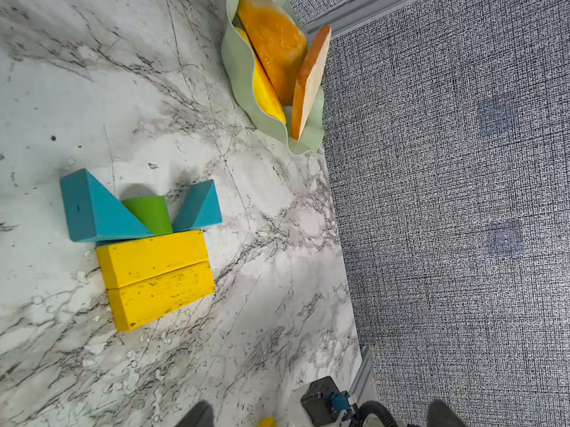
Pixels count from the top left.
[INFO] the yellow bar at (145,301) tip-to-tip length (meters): 0.086
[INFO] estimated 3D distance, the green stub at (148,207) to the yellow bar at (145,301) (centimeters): 6.8
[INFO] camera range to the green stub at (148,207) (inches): 9.1
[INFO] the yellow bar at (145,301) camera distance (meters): 0.222
